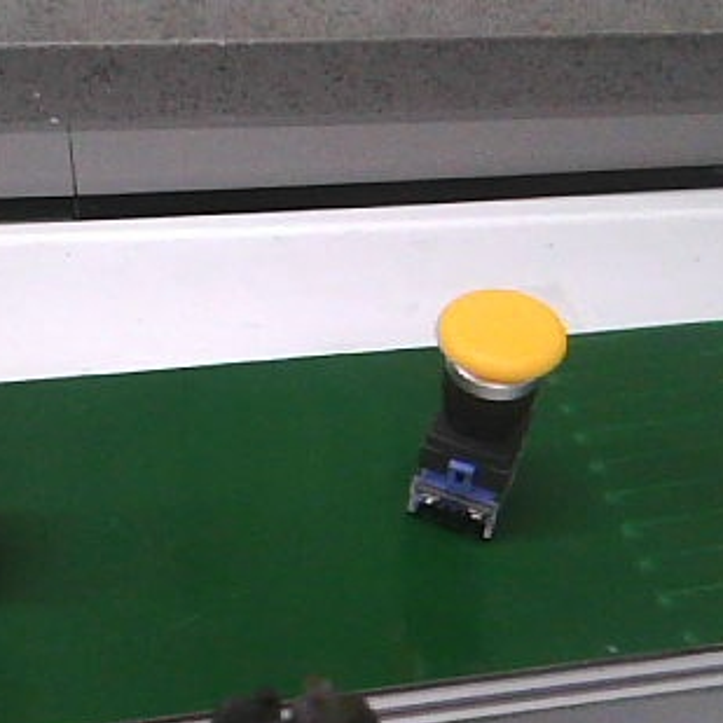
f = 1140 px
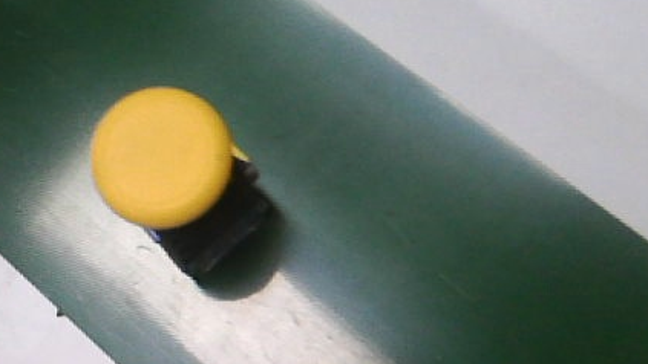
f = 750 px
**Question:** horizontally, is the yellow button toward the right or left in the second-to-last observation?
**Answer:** Right.

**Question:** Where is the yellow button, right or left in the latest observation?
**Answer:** Left.

